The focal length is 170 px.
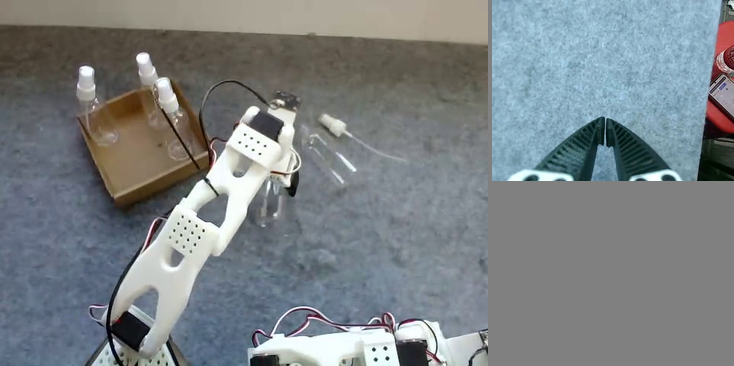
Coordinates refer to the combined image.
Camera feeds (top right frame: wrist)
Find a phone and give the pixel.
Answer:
[721, 94]

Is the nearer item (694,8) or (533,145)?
(533,145)

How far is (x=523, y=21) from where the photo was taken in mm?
147

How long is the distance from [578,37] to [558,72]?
0.036m

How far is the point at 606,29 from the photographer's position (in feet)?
0.485

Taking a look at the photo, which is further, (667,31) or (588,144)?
(667,31)

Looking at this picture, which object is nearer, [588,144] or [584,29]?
[588,144]

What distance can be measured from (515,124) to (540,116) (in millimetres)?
19

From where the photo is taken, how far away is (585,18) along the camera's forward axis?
0.149 m

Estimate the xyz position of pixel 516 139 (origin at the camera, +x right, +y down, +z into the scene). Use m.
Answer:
(-0.077, 0.038, 0.131)

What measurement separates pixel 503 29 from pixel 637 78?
0.399ft

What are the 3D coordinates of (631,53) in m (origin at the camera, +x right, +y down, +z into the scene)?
(0.012, -0.032, 0.144)

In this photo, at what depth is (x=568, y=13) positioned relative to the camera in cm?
15.0

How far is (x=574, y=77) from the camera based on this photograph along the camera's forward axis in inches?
5.51

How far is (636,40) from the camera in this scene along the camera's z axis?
0.480 ft

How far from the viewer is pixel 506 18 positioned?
0.483 ft

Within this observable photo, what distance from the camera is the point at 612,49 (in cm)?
14.5

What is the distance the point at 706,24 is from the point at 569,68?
125mm
